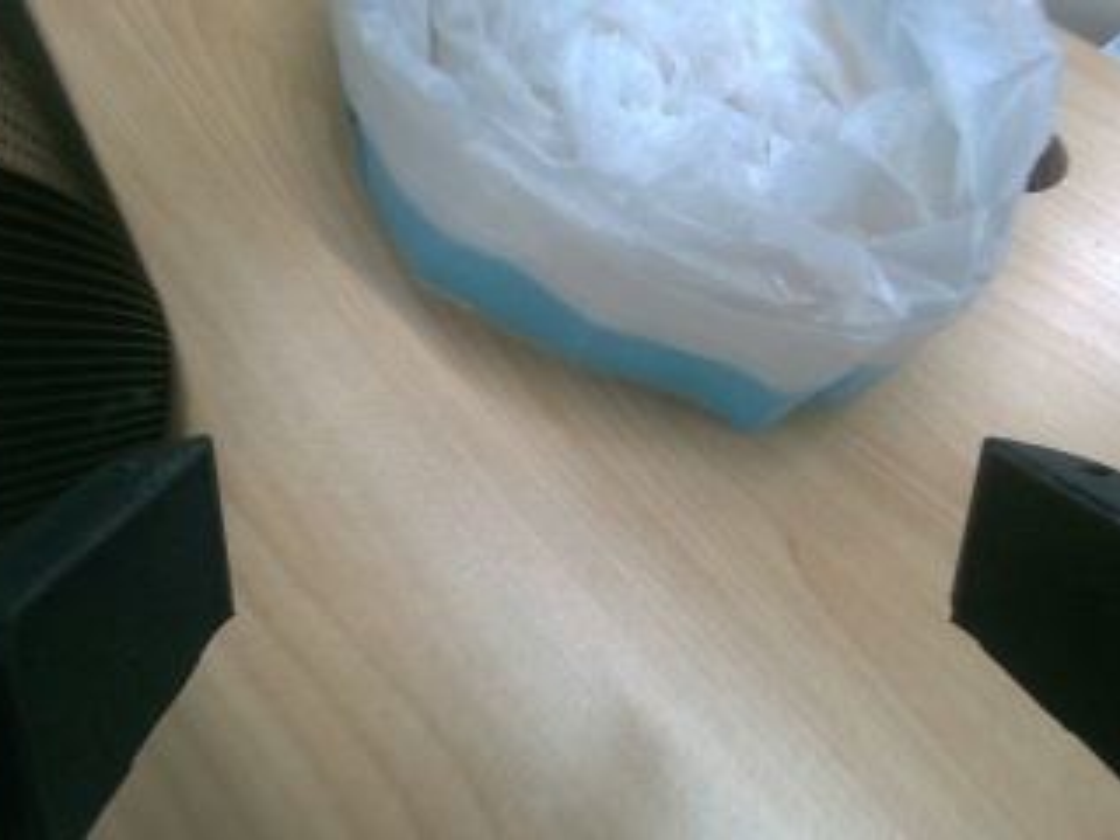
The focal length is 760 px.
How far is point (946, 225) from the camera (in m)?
0.194
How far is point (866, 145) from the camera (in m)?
0.209
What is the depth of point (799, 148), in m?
0.215
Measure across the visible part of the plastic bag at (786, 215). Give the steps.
Physical span ≈ 17.0 cm
Endpoints: (383, 215), (1013, 215)
Apparent span = 1013 - 383 = 630 px
